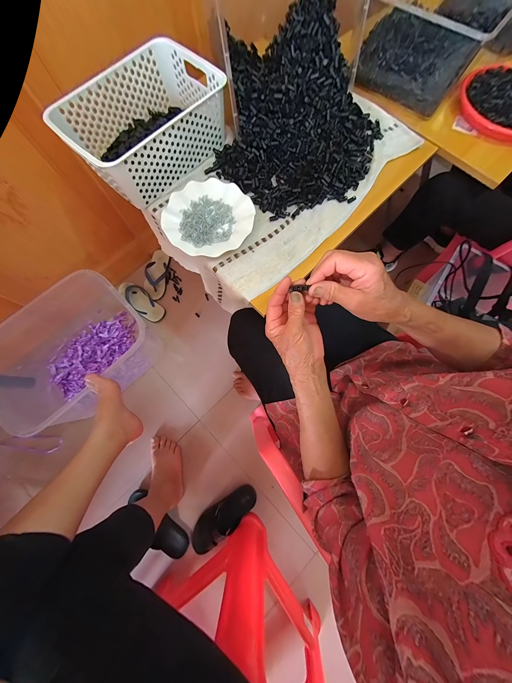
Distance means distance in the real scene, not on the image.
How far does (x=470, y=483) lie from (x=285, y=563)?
3.025 feet

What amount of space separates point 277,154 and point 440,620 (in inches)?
27.06

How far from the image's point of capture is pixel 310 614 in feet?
2.129

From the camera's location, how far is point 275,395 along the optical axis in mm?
480

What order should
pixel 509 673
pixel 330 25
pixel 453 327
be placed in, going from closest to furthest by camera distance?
pixel 509 673
pixel 453 327
pixel 330 25

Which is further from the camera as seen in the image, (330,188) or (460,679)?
(330,188)

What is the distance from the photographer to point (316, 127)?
1.604 ft

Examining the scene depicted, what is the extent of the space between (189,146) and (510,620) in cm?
71.7

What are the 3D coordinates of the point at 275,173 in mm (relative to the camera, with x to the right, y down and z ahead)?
(43, -377, 503)

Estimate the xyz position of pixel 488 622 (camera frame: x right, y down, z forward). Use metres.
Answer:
(0.137, 0.166, 0.132)

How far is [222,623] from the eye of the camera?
465mm

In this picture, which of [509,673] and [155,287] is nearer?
[509,673]

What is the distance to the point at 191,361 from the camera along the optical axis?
0.909 metres

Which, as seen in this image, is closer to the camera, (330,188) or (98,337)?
(330,188)

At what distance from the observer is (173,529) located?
73.8 centimetres

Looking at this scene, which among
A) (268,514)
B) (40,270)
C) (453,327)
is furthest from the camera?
(268,514)

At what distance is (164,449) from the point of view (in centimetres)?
80.7

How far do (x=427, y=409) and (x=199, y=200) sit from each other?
556mm

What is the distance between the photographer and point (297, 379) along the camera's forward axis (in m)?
0.333

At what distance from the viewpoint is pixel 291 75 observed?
479 millimetres

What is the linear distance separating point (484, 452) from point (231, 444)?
77.3 cm

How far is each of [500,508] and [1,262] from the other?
41.63 inches

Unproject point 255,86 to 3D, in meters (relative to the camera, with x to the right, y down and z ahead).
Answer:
(0.000, -0.522, 0.459)
